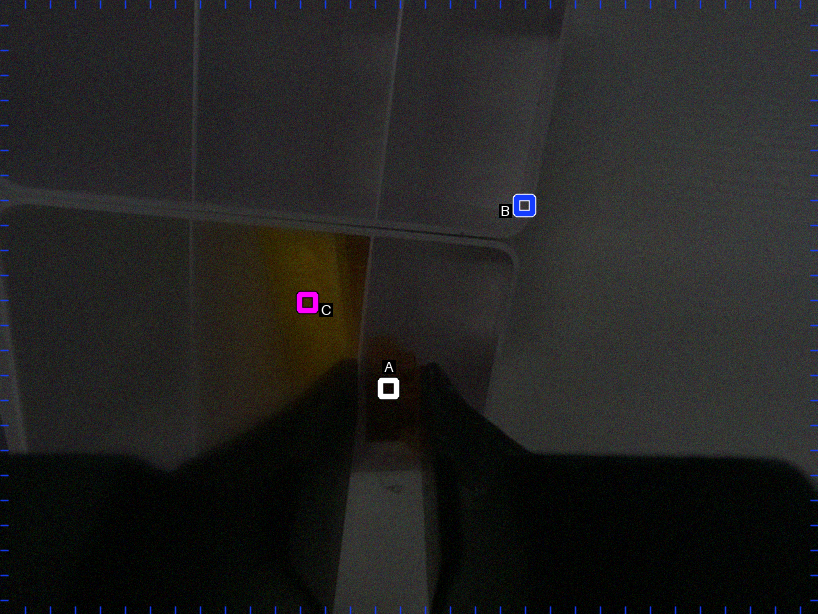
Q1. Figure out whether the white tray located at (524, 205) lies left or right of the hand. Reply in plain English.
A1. With respect to the fingers, the white tray located at (524, 205) is located on the right.

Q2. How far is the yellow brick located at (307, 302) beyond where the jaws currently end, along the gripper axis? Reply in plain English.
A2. The approach depth from the fingertips to the yellow brick located at (307, 302) is about 6cm.

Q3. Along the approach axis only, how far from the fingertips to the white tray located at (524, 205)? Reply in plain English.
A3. Along the gripper's pointing direction, the white tray located at (524, 205) lies ahead of the fingertips by 7cm.

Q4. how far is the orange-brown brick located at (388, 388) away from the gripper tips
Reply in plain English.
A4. Distance from the fingertips to the orange-brown brick located at (388, 388): 1cm.

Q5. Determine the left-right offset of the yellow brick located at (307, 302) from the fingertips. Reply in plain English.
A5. I need to move sideways to line up with the yellow brick located at (307, 302), and the move is 4cm left.

